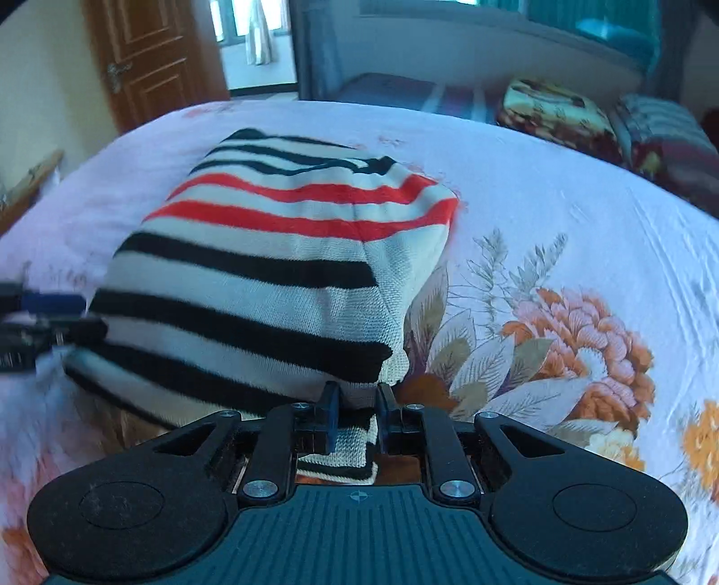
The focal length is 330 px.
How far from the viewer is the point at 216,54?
1706mm

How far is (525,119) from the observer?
3.155 feet

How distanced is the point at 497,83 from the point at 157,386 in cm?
190.4

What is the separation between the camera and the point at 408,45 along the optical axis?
1.35 m

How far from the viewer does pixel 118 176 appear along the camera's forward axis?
0.996ft

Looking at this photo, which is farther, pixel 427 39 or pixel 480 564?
pixel 427 39

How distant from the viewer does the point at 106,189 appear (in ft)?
0.94

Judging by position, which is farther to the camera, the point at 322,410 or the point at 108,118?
the point at 108,118

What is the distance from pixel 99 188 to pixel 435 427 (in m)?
0.43

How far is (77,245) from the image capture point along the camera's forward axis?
22.5 cm

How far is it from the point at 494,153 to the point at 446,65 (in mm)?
1598

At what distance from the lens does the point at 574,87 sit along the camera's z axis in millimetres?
1181

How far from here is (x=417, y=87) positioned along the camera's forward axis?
4.443 feet

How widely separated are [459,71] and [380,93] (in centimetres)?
52.2

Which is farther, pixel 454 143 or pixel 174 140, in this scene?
pixel 174 140

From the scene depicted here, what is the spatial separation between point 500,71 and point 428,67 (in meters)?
0.38

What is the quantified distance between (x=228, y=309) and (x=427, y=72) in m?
1.85

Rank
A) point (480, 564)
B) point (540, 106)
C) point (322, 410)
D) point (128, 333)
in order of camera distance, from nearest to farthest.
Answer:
point (480, 564), point (322, 410), point (128, 333), point (540, 106)

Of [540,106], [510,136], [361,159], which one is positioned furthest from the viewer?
[540,106]

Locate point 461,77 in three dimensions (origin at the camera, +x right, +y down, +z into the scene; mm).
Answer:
(533, -1230, 1391)

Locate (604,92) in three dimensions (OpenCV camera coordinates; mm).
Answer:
(1286, -1153, 1117)

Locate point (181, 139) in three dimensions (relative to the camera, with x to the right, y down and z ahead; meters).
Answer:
(-0.233, -0.223, 0.349)

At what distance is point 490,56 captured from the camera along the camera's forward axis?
1258mm
